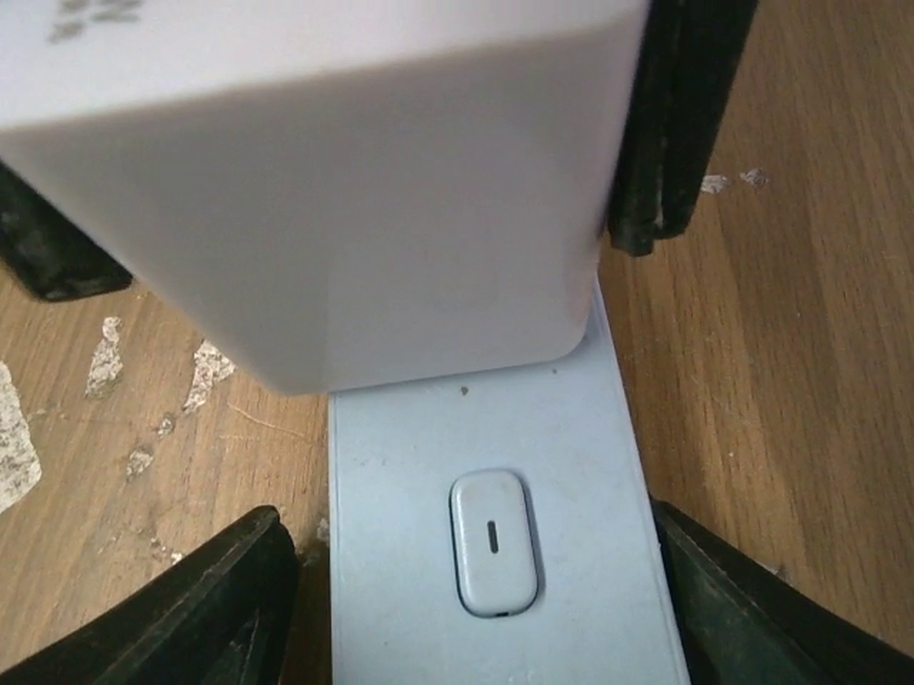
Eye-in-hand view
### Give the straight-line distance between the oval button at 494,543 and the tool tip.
2.4 centimeters

